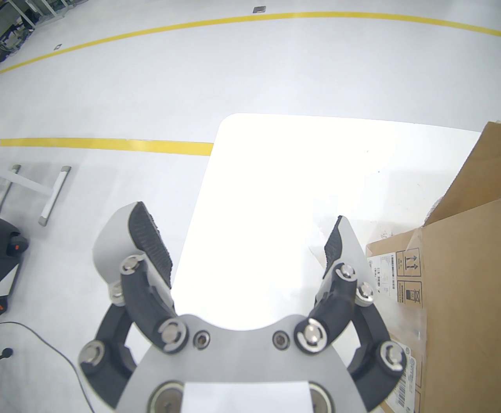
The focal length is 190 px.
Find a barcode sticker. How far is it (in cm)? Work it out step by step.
Position in the image: (381, 266)
Edge pixels: (381, 255), (383, 293)
Span in pixels = √((383 − 381)² + (293 − 255)²) = 38 px
True span ≈ 5.7 cm
Distance = focal length × true span / span in pixels = 190 × 5.7 / 38 = 28.5 cm
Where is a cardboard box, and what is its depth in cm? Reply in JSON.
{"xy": [433, 271], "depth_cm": 16.7}
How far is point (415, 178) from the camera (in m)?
0.378
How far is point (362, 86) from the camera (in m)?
1.211
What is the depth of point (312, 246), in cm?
37.2
